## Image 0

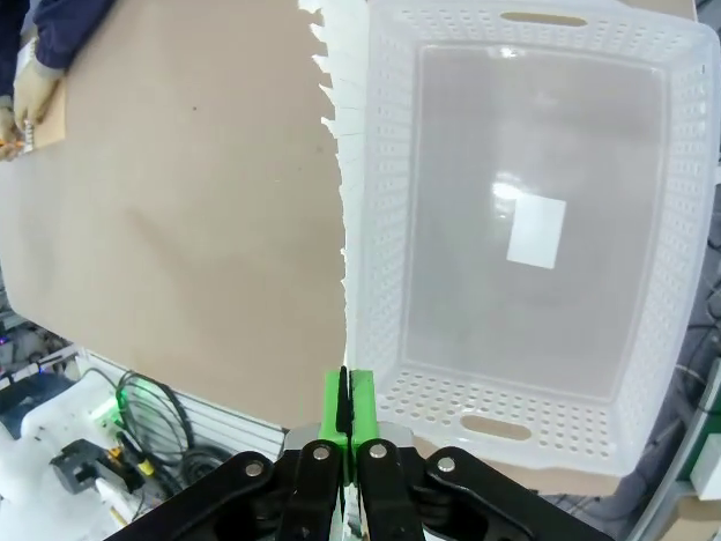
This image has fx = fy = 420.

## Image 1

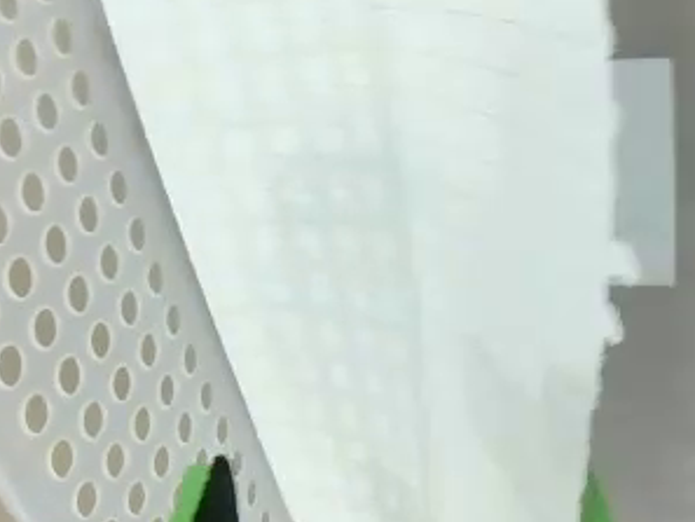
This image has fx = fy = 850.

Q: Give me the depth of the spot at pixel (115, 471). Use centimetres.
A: roughly 18.0 cm
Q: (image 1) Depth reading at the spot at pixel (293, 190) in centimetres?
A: roughly 18.4 cm
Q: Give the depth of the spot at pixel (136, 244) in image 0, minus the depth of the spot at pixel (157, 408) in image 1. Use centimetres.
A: 27.2 cm
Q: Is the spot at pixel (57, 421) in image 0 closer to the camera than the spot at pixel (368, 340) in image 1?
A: no
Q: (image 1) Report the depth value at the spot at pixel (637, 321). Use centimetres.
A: roughly 17.7 cm
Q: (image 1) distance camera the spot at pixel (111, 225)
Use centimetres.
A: roughly 18.3 cm
